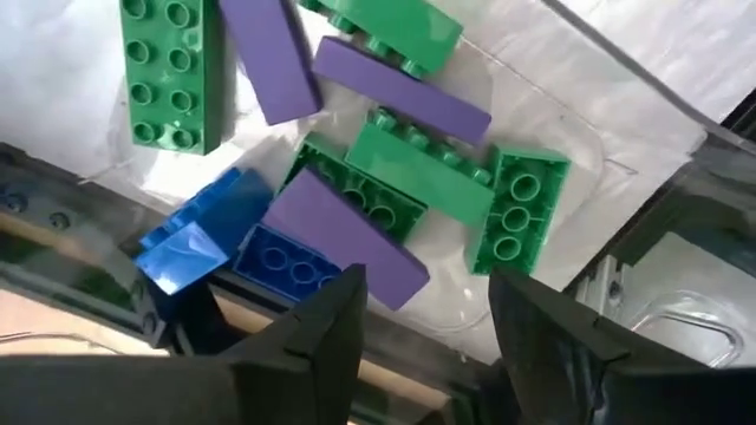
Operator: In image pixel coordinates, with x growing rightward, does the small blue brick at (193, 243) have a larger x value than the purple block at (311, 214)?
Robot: no
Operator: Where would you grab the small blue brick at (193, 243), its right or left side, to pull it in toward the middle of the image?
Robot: right
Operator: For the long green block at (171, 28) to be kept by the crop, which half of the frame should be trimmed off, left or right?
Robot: right
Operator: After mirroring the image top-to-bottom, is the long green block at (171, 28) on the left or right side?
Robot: left
